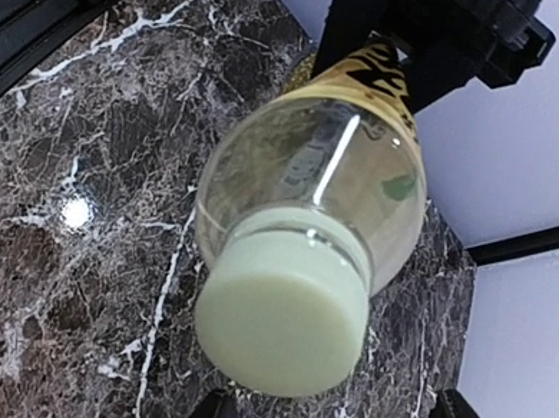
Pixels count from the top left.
the cap depth from viewpoint: 2.9 inches.
the cap measured width: 1.0 inches.
